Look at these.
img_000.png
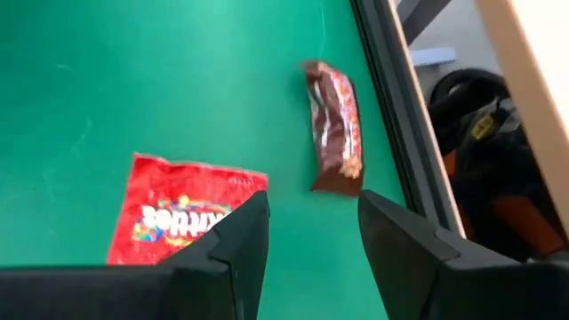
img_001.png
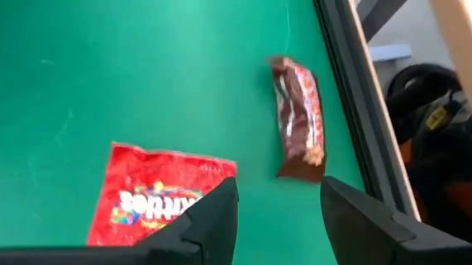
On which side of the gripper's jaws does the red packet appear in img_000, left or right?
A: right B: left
B
